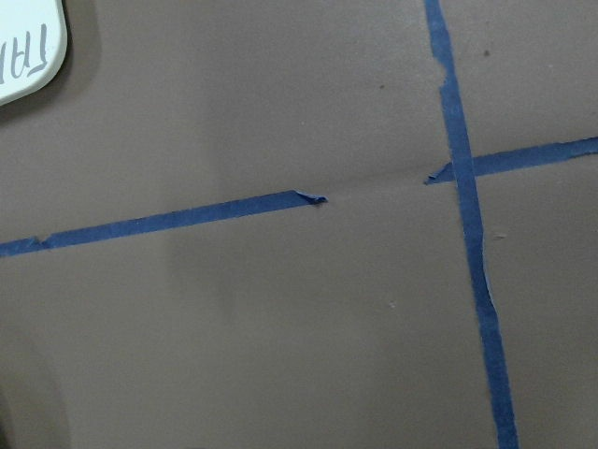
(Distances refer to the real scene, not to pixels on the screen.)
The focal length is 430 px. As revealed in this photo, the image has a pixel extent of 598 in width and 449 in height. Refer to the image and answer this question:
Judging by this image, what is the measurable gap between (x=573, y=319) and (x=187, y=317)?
0.675 ft

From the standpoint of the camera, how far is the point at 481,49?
225 millimetres

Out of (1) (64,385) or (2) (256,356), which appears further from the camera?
(1) (64,385)

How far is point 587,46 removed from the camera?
0.700 ft

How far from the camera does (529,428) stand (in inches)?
8.28

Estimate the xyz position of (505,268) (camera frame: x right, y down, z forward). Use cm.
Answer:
(10.4, 2.3, 21.7)

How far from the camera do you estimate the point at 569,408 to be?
0.678 feet

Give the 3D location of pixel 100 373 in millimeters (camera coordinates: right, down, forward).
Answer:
(-124, 94, 269)

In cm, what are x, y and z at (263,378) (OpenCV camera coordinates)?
(-2.0, 8.8, 24.4)

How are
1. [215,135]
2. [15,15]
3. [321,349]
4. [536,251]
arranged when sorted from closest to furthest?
[536,251] → [321,349] → [215,135] → [15,15]

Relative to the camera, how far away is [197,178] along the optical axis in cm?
26.0

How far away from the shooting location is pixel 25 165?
0.955 ft

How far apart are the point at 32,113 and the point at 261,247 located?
188 millimetres

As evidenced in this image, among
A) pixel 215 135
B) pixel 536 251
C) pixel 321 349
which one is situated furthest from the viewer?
pixel 215 135

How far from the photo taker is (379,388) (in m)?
0.228

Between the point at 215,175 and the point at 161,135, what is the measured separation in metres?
0.045

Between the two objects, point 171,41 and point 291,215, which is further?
point 171,41

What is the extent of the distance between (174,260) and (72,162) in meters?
0.098

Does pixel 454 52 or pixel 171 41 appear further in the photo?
pixel 171 41

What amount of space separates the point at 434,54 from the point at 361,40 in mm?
41

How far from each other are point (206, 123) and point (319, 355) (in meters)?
0.151

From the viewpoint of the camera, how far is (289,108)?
0.249m

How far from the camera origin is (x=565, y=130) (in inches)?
8.40
